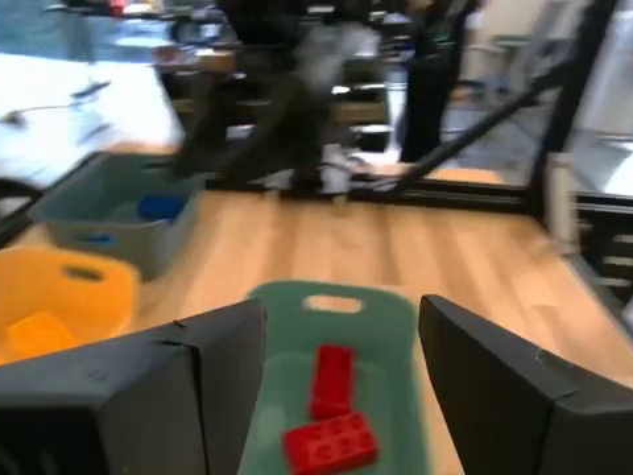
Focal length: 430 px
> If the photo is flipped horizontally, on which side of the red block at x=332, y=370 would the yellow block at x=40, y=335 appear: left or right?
right
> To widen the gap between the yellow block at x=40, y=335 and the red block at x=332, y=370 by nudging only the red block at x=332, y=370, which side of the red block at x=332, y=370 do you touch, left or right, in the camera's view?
left
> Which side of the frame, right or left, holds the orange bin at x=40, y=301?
left
